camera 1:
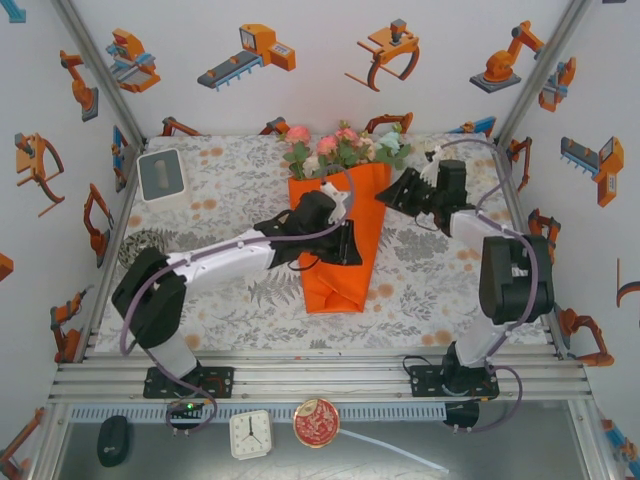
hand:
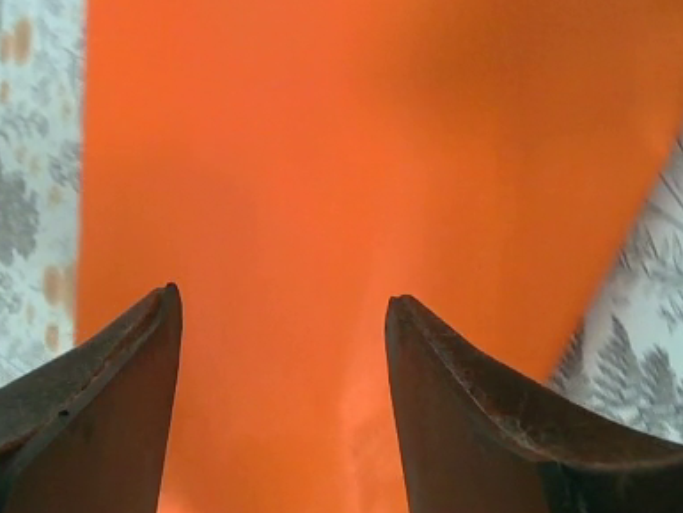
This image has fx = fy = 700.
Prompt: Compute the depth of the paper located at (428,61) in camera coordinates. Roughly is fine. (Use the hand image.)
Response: Approx. 20cm

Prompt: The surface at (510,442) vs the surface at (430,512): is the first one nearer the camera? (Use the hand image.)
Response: Yes

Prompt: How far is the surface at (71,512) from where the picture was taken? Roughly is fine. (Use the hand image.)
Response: Approx. 8cm

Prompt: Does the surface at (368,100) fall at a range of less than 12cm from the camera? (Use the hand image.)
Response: No

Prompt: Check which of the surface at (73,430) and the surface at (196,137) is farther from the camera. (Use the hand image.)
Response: The surface at (196,137)

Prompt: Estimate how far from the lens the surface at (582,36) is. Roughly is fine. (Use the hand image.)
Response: Approx. 18cm

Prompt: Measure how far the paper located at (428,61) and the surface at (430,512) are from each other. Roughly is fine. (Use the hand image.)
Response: Approx. 13cm

